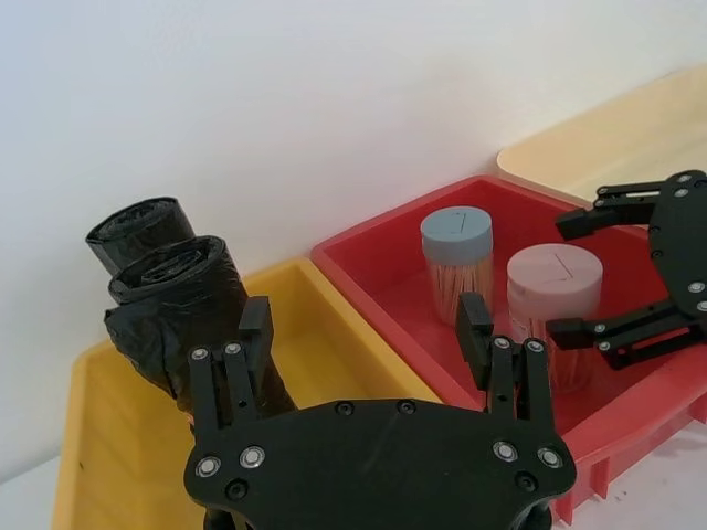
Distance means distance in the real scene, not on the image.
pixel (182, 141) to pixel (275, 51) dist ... 8.9 cm
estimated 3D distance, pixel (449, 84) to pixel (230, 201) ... 21.2 cm
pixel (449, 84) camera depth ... 37.4 cm
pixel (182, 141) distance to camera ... 28.9 cm
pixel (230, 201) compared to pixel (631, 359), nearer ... Pixel (631, 359)
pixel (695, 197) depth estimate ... 18.3 cm
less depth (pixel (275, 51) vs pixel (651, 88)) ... Pixel (275, 51)
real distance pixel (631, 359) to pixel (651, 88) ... 45.3 cm
